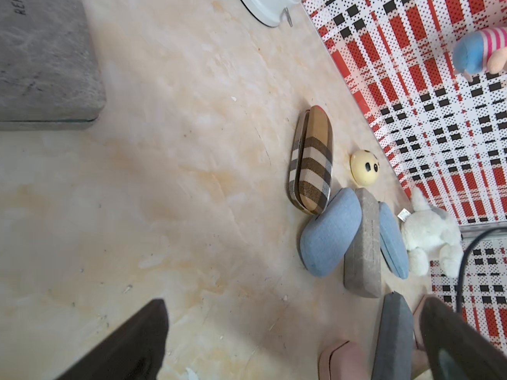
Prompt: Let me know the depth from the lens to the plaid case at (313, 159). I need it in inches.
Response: 13.2 in, roughly.

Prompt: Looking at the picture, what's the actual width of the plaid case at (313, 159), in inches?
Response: Approximately 2.2 in.

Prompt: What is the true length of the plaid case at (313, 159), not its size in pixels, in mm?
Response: Roughly 150 mm.

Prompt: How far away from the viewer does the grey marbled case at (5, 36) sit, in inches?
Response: It's about 5.2 in away.

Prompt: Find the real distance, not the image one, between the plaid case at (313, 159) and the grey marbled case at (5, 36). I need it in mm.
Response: Roughly 272 mm.

